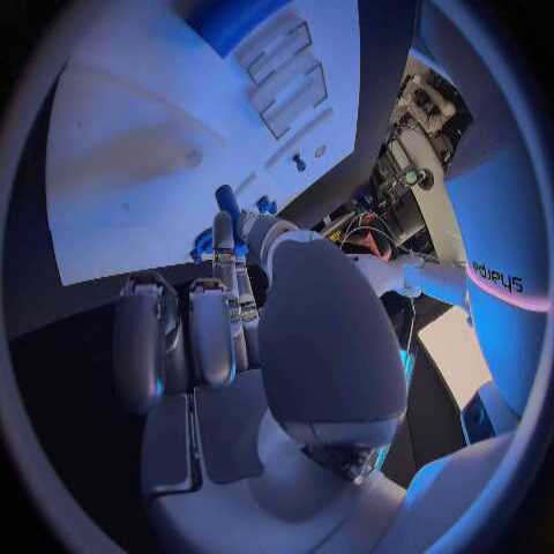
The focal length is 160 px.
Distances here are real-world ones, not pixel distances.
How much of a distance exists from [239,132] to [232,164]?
39mm

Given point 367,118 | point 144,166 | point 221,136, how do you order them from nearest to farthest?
point 144,166, point 221,136, point 367,118

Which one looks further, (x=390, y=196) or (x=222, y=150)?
(x=390, y=196)

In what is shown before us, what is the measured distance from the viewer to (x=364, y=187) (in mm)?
574

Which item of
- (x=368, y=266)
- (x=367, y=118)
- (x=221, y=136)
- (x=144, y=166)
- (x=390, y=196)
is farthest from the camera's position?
(x=390, y=196)

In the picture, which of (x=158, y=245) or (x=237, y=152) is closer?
(x=237, y=152)

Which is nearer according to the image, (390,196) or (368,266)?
(368,266)

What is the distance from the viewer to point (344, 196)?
1.826ft

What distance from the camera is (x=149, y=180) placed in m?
0.109

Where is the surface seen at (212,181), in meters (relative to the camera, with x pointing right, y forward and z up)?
(-0.074, 0.170, 0.092)

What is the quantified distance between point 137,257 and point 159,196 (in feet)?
0.351

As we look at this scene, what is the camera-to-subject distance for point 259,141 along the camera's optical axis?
15.6cm

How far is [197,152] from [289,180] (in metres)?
0.174

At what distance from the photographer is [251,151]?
0.164 meters

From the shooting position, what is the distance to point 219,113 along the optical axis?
0.337 feet

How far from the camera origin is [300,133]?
0.561ft

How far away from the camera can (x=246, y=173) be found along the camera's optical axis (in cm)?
19.3

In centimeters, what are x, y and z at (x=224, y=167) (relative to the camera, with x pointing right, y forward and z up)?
(-5.8, 16.3, 10.2)

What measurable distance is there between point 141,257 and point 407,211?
1699 mm

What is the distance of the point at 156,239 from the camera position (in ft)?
0.604

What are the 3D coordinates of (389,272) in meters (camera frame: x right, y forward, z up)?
(0.361, 0.407, 0.006)

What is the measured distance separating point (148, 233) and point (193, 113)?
138mm

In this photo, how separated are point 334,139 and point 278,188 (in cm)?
12.0
